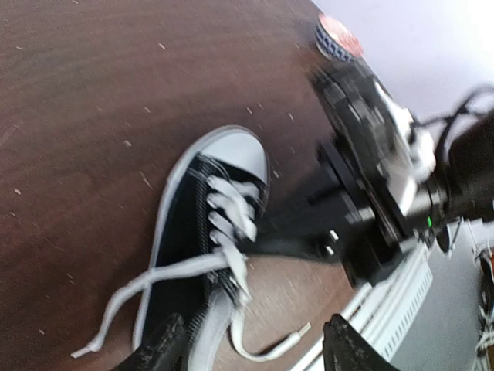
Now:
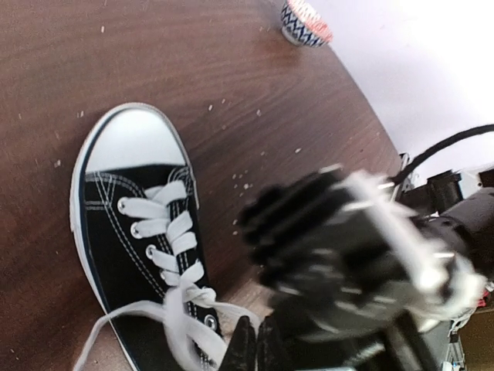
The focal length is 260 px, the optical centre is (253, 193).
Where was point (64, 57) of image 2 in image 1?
[132, 67]
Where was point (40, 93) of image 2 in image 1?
[114, 93]
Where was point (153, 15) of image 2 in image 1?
[204, 35]
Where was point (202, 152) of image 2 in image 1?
hidden
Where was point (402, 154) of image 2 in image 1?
hidden
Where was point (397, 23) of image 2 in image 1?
[426, 36]
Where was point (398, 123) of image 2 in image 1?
[431, 133]
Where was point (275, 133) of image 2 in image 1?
[305, 134]
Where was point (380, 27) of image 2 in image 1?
[410, 40]
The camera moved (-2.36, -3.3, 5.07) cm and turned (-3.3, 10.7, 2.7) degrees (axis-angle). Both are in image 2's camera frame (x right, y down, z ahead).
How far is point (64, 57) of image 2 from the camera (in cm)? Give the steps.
In image 1: (132, 67)
Lens distortion: too large to triangulate
Depth ≈ 17.5 cm
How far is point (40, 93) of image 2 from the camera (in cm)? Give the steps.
In image 1: (114, 93)
Lens distortion: too large to triangulate
Depth ≈ 15.6 cm
